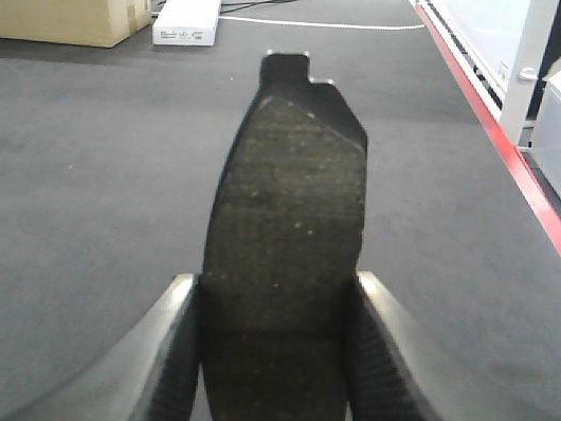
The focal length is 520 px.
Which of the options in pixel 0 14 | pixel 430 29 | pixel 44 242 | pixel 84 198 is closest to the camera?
pixel 44 242

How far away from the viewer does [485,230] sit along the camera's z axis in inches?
23.96

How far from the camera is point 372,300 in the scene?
0.106 metres

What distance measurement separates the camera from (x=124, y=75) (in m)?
1.000

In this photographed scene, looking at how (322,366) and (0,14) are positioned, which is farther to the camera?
(0,14)

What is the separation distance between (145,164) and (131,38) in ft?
2.029

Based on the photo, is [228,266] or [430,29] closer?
[228,266]

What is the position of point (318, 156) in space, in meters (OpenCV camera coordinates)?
(0.008, -0.012, 0.116)

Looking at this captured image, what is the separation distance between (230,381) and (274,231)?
0.124 feet

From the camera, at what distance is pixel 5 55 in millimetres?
1075

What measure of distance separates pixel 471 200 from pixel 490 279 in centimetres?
15.3

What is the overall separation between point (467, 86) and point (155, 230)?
0.710m

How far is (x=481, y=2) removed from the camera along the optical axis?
113.3cm

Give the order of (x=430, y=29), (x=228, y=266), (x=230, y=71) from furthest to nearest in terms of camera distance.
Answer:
(x=430, y=29)
(x=230, y=71)
(x=228, y=266)

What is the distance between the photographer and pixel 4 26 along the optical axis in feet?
3.763

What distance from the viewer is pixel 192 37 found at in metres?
1.168

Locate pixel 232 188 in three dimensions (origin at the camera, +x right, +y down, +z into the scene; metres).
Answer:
(-0.011, -0.005, 0.115)

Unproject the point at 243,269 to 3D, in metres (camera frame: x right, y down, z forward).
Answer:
(-0.008, 0.013, 0.114)

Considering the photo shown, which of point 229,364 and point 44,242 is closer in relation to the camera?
point 229,364

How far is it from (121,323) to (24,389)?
89mm

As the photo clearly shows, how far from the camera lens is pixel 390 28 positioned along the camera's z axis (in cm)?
136.1

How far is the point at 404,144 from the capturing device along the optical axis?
0.793m

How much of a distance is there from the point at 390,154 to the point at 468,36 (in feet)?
1.953
